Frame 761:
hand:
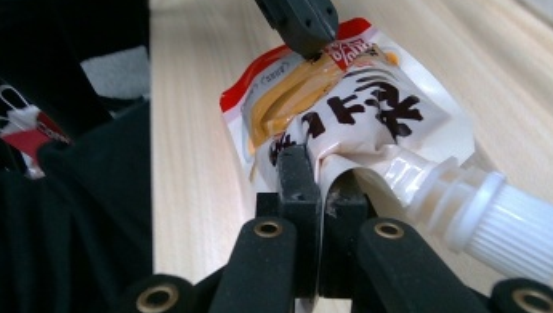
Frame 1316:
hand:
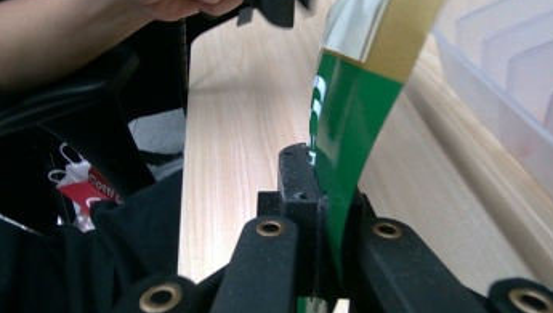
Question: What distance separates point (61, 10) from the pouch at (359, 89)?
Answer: about 35.3 centimetres

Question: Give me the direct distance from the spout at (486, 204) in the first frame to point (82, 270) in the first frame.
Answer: about 23.7 centimetres

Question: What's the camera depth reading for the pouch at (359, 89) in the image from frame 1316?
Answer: about 6.1 centimetres

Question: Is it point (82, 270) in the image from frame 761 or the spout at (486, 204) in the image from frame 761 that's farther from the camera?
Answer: point (82, 270) in the image from frame 761

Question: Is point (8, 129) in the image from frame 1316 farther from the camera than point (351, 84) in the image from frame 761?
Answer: yes

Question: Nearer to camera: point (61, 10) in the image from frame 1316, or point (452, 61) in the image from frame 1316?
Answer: point (452, 61) in the image from frame 1316

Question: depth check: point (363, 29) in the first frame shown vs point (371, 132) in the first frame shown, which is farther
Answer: point (363, 29) in the first frame shown

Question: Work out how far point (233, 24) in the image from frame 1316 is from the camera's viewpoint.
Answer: about 49.0 centimetres

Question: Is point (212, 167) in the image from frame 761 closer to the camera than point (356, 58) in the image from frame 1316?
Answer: no

